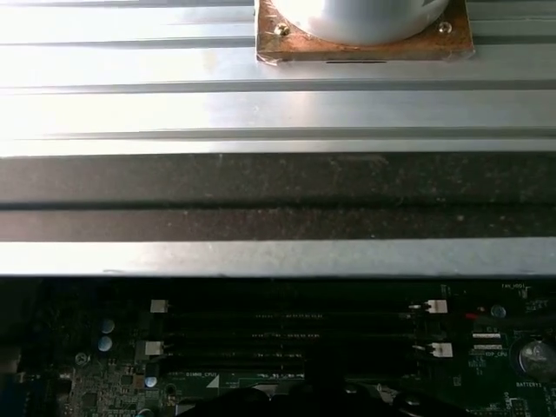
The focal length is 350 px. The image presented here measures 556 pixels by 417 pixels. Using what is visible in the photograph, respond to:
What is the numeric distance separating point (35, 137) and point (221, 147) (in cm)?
13.5

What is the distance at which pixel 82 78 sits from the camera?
0.258 metres

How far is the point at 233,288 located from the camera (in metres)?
0.193

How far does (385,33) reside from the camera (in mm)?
242

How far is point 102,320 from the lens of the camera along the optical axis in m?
0.188

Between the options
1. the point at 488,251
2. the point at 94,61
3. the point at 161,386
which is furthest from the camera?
the point at 94,61

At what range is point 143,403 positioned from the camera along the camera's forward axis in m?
0.180

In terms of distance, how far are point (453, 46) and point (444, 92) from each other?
0.034m

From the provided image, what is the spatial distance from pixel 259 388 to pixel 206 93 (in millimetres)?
198

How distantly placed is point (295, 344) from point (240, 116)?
15.7cm

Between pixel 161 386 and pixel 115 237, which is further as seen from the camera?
pixel 161 386

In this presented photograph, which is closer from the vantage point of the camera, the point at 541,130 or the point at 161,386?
the point at 161,386

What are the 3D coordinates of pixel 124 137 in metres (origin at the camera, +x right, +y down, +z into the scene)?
(-0.109, -0.053, 0.244)

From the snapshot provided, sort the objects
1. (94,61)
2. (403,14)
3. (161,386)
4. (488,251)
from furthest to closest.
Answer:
1. (94,61)
2. (403,14)
3. (161,386)
4. (488,251)

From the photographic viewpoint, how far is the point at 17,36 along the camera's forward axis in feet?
0.882

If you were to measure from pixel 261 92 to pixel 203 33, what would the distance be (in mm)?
70

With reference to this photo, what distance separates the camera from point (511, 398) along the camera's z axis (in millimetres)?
177

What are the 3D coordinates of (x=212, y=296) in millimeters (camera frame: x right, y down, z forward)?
(-37, 47, 192)

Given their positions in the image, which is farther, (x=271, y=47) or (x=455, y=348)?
(x=271, y=47)

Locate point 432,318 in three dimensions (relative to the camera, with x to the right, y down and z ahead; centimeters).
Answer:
(8.2, 5.7, 18.3)

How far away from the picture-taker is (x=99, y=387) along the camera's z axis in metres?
0.182

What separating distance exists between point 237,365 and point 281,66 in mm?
205

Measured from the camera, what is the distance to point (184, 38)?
266 millimetres
